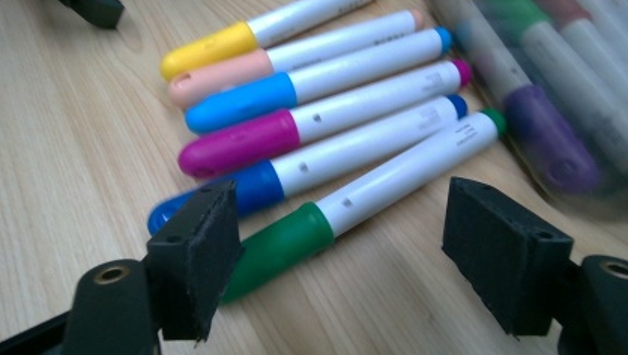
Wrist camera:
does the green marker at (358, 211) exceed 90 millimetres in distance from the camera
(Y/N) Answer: Y
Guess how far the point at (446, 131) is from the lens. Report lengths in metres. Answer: I'd say 0.132 metres.
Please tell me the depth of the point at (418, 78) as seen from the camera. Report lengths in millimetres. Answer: It's about 145 millimetres away.
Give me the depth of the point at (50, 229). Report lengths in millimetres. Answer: About 122 millimetres from the camera.
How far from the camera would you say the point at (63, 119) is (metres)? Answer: 0.149 metres or so.
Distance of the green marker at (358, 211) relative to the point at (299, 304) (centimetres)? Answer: Roughly 3.8 centimetres in a straight line.
